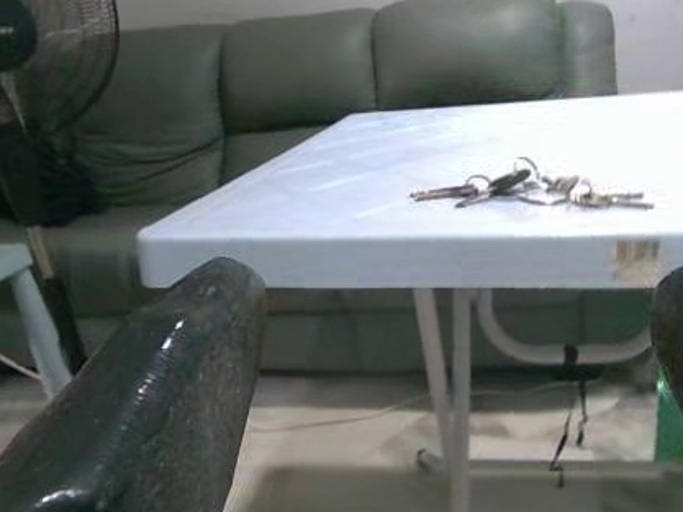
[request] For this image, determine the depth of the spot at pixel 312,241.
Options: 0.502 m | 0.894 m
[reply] 0.502 m
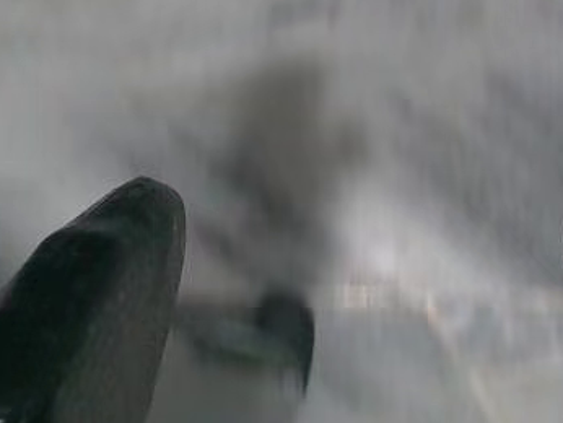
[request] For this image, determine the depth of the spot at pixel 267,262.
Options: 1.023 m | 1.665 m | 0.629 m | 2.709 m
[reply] 0.629 m
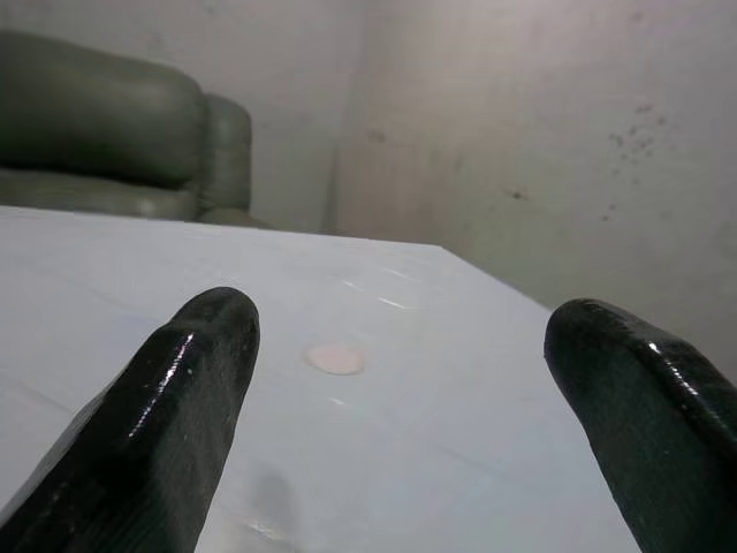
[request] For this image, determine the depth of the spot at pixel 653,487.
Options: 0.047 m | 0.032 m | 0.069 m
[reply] 0.069 m
